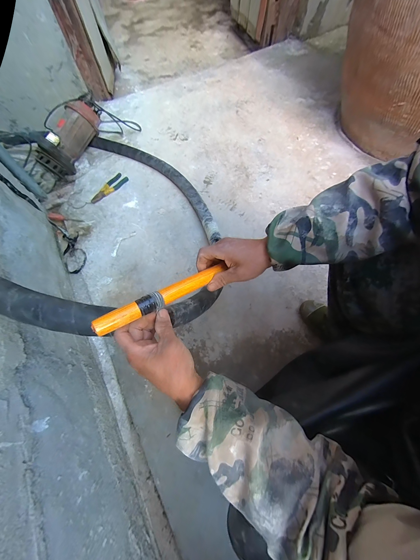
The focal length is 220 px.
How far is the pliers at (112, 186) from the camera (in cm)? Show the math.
Edge pixels: (92, 203), (125, 176)
True span across the view ≈ 18.9 cm
Apparent span = √((125 - 92)² + (203 - 176)²) = 43 px
Depth = focal length × true span / apparent span = 220 × 18.9 / 43 = 96.7 cm
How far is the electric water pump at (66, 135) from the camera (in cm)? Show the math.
Edge pixels: (92, 108), (46, 169)
True span across the view ≈ 33.1 cm
Apparent span = √((92 - 46)² + (169 - 108)²) = 76 px
Depth = focal length × true span / apparent span = 220 × 33.1 / 76 = 95.8 cm
